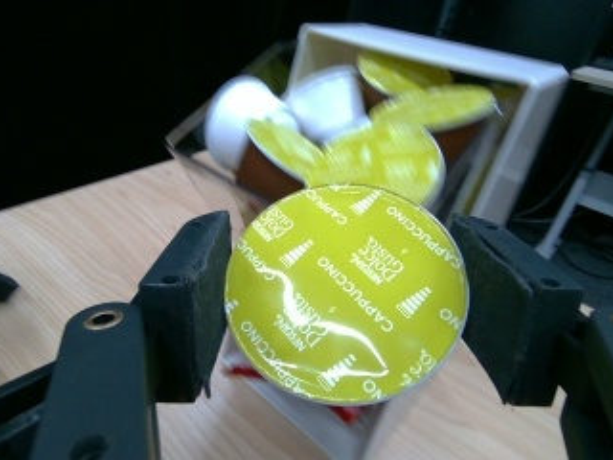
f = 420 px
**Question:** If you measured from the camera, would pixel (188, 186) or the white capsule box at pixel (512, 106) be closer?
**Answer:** Pretty sure it's the white capsule box at pixel (512, 106).

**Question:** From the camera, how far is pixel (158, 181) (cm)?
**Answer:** Roughly 58 centimetres from the viewpoint.

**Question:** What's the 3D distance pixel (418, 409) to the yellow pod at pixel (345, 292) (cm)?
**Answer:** roughly 28 centimetres

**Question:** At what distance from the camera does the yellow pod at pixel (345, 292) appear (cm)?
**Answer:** Depth: 9 centimetres.

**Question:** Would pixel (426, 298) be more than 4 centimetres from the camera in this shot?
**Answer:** Yes

